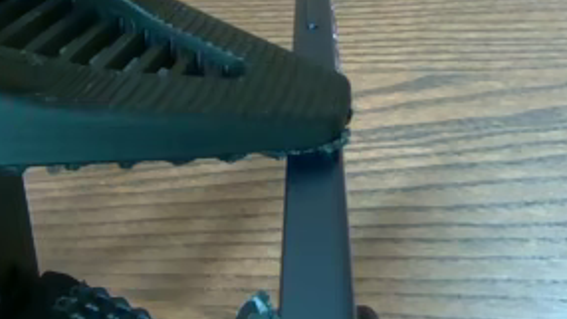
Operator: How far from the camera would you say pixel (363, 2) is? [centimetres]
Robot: Pixel (363, 2) sits about 33.8 cm away.
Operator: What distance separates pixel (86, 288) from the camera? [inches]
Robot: Pixel (86, 288) sits about 6.5 in away.
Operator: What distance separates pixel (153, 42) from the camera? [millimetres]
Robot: Pixel (153, 42) sits about 97 mm away.
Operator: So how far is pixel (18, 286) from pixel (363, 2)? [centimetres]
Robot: roughly 23.7 cm
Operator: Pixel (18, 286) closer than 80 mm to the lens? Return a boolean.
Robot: False
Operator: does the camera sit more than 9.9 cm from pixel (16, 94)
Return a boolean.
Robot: False
